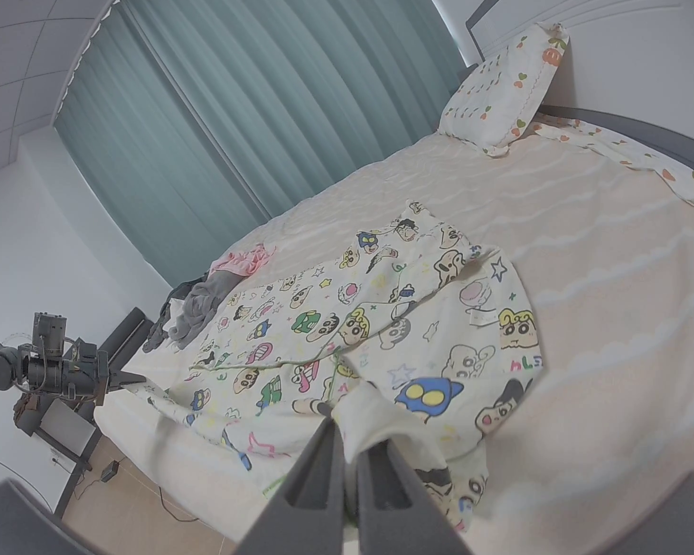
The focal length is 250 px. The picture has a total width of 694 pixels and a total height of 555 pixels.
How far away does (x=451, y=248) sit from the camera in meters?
0.268

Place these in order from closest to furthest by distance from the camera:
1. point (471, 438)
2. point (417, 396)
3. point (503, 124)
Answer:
point (471, 438), point (417, 396), point (503, 124)

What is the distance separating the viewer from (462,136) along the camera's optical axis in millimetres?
714

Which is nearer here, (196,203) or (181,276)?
(196,203)

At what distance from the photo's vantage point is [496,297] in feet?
0.697

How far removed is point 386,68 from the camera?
120.7cm

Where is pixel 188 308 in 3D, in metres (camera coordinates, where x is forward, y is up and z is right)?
(0.658, -0.089, -0.480)

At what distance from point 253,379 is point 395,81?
5.529 ft

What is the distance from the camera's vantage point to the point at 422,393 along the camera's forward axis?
6.13 inches

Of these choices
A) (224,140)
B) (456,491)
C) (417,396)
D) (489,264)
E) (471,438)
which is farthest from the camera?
(224,140)

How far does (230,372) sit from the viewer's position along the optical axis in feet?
1.134

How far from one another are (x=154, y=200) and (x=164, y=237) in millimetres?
382

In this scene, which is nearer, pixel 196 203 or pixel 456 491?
pixel 456 491

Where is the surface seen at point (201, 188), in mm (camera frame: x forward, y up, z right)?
(1727, 722, -1152)

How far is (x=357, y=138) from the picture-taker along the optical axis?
1467mm

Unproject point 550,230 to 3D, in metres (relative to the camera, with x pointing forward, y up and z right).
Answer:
(0.245, 0.059, 0.248)

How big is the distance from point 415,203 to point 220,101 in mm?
1726

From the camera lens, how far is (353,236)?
21.61 inches

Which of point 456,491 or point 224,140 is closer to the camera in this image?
point 456,491

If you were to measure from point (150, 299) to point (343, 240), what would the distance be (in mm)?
2702

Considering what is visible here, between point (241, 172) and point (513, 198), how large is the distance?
5.900 feet

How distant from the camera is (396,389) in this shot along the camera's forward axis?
20.3 centimetres

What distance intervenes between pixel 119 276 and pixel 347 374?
115.21 inches
